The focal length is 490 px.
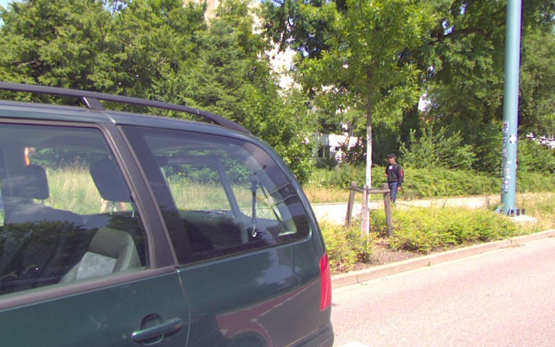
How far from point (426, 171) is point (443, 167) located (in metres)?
2.18

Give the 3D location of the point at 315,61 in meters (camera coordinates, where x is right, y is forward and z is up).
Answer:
(0.61, 8.38, 1.82)

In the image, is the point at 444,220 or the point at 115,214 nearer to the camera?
the point at 115,214

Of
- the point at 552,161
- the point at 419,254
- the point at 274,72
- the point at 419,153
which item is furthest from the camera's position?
the point at 552,161

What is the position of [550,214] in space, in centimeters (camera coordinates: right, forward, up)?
(698, 1364, -100)

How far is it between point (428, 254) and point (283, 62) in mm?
4049

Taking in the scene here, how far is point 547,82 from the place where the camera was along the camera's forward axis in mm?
35802

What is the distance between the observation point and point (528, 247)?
33.9 ft

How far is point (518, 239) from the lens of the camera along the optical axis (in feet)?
36.1

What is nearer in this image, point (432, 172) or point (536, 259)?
point (536, 259)

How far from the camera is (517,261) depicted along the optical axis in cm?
881

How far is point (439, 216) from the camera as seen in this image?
33.1ft

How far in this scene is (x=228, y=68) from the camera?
2008 cm

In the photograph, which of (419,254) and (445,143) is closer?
(419,254)

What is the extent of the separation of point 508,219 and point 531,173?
881 inches

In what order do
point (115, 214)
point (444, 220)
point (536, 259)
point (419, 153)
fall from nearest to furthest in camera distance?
point (115, 214), point (536, 259), point (444, 220), point (419, 153)

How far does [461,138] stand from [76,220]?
23733 millimetres

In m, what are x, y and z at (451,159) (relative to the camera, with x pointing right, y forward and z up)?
(8.28, 24.81, 0.67)

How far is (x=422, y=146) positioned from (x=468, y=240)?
53.6ft

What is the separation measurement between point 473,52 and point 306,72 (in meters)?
18.5

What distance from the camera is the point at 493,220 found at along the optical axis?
10717 mm

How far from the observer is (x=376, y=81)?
8.75 metres

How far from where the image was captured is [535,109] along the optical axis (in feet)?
113
